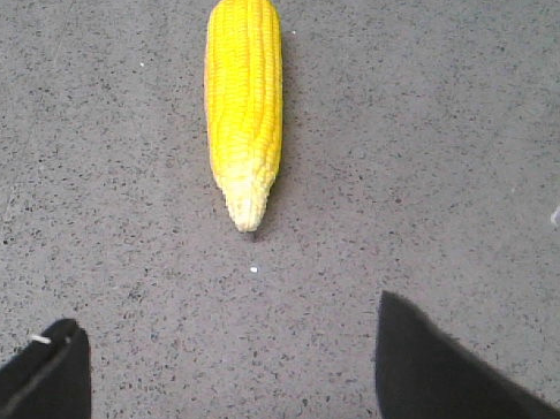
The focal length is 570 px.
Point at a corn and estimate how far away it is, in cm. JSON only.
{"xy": [243, 78], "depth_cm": 34.5}
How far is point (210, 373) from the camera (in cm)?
28.5
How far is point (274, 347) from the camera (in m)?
0.294
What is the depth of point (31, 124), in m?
0.378
